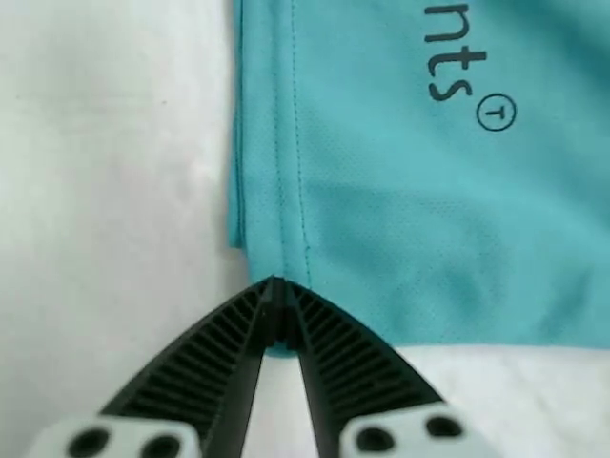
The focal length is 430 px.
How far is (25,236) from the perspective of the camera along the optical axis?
148mm

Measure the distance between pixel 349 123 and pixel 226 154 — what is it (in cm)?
4.1

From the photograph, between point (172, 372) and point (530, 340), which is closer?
point (172, 372)

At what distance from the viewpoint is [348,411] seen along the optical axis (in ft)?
0.26

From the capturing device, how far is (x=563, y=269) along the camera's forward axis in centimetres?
12.9

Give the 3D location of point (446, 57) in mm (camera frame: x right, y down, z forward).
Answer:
(44, -54, 134)

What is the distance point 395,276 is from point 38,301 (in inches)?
4.70

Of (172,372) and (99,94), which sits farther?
(99,94)

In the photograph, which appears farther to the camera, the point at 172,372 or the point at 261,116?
the point at 261,116

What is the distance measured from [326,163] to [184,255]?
0.06 metres

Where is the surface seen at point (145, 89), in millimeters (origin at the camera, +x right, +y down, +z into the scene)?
(-54, -48, 146)

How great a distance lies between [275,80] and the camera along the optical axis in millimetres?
139

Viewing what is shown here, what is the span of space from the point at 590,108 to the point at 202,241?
126 mm

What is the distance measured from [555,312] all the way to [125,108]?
151 millimetres

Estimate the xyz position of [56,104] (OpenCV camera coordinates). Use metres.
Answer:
(-0.086, -0.043, 0.149)

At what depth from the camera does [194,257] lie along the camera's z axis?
0.464ft

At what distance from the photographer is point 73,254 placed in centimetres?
14.6

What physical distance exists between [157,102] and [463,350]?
12.7 centimetres

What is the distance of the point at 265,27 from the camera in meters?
0.14

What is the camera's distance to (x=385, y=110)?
0.14 meters

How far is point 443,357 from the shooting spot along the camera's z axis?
0.13 metres
